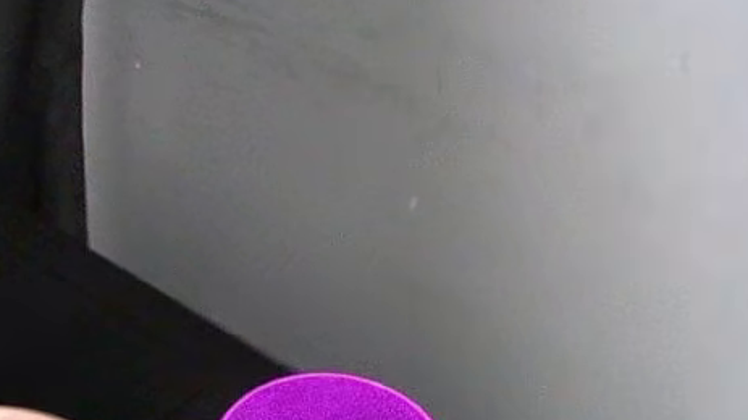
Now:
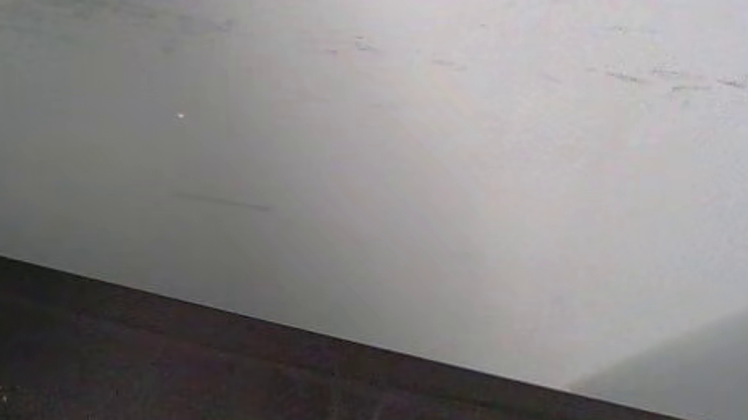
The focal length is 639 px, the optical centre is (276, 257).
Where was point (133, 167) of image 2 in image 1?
[350, 234]
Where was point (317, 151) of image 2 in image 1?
[548, 272]
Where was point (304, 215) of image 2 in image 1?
[514, 327]
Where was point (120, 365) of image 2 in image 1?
out of view
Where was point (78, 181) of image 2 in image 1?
[290, 231]
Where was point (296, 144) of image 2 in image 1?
[528, 260]
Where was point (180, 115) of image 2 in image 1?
[413, 200]
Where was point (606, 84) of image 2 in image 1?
out of view
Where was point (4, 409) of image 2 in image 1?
out of view
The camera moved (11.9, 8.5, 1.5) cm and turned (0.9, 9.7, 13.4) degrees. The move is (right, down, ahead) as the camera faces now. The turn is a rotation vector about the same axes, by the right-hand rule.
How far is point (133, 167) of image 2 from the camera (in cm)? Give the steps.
In image 1: (350, 234)
Lens distortion: small
Without the rotation = (350, 234) rotated by (-0.9, -9.7, -13.4) degrees = (236, 240)
Shift in x = 236 − 133 = 103 px
Pixels from centre = 236 − 276 = -40 px
Depth = (focal length × move right − pixels from centre × move ahead) ÷ shift = (639 × 11.9 − (-40) × 1.5) ÷ 103 = (7604.1 − (-60)) ÷ 103 = 7664.1 ÷ 103 = 74.4 cm
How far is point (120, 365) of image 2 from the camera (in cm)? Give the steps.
In image 1: out of view, so can't triangulate
Depth ≈ 35.2 cm
